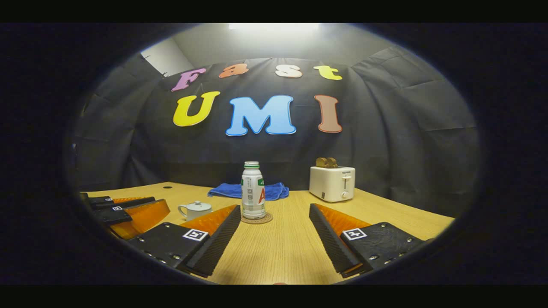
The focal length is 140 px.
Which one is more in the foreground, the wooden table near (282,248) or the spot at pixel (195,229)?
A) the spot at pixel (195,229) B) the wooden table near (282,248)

A)

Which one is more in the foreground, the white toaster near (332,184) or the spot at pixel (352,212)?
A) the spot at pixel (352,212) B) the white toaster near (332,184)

A)

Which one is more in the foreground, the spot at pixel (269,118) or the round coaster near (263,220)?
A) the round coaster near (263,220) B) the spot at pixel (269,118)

A)

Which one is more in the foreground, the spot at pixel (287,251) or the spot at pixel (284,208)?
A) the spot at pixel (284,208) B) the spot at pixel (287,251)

B)

